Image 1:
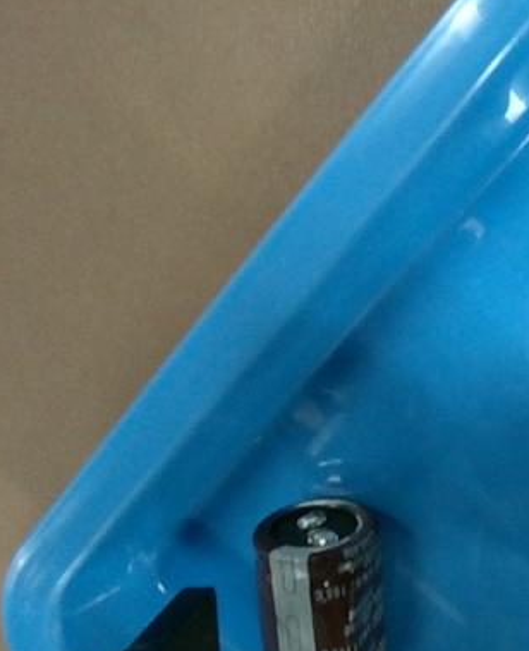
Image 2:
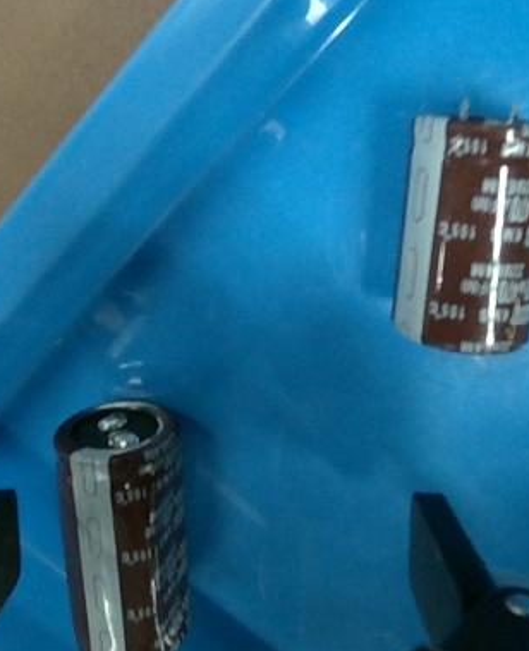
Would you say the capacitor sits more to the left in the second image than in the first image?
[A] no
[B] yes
B

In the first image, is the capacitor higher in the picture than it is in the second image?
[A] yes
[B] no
B

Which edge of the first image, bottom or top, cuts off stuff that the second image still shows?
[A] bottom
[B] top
A

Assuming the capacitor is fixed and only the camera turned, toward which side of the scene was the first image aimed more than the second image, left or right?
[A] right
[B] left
B

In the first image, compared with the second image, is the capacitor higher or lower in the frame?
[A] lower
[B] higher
A

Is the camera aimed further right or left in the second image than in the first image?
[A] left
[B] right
B

